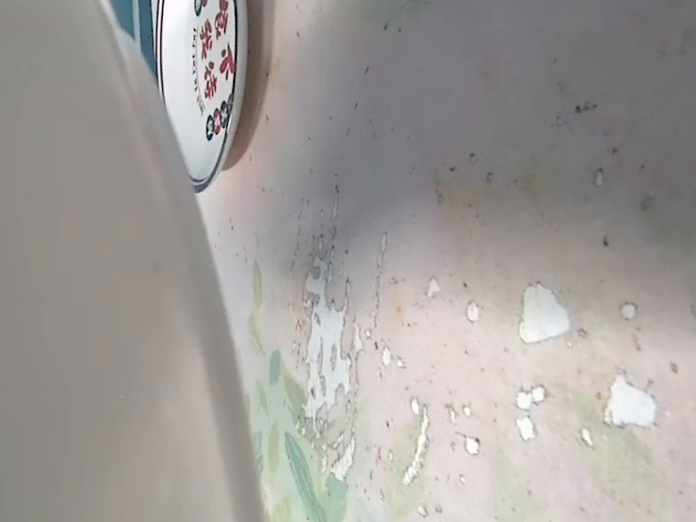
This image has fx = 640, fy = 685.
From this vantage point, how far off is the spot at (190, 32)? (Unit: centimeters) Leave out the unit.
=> 48.1
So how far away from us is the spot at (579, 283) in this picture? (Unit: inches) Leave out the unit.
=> 8.3
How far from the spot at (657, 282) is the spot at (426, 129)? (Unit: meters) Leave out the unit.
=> 0.103
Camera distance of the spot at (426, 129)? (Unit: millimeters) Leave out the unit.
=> 264
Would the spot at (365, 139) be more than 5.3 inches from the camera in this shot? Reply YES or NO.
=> YES.
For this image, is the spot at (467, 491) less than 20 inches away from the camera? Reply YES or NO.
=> YES.
